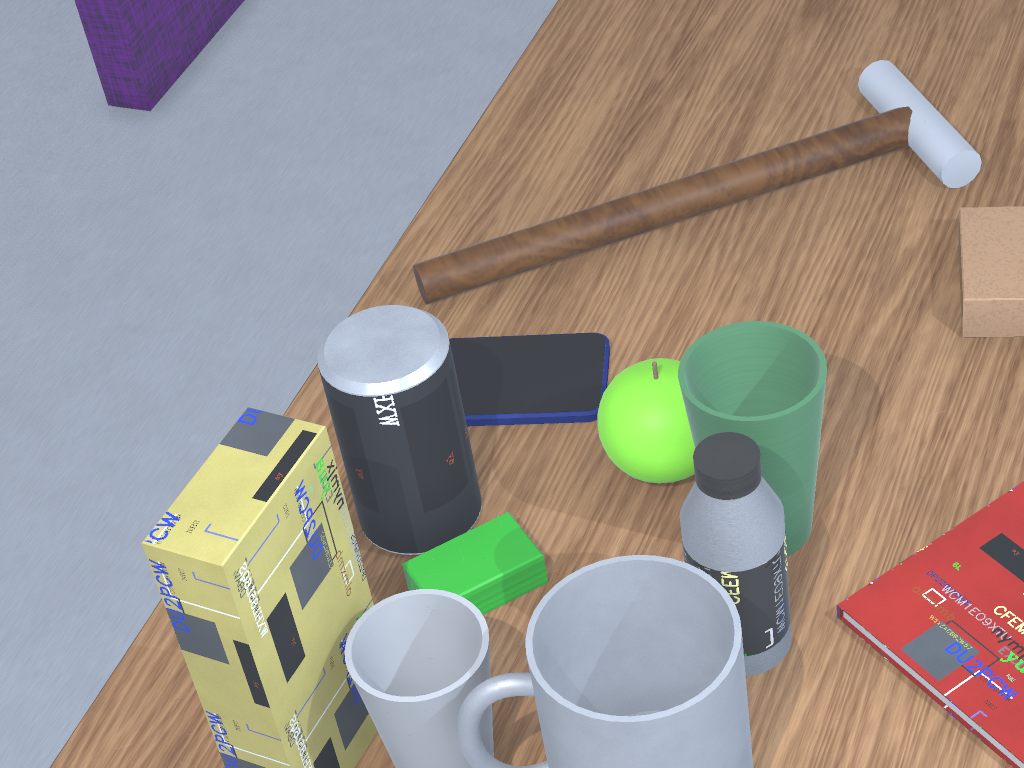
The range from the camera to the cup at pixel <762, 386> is 40 inches.
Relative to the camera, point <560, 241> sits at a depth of 47 inches.
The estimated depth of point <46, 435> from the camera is 88 inches.
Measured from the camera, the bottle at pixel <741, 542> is 36 inches away.
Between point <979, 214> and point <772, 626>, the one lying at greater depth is point <979, 214>.
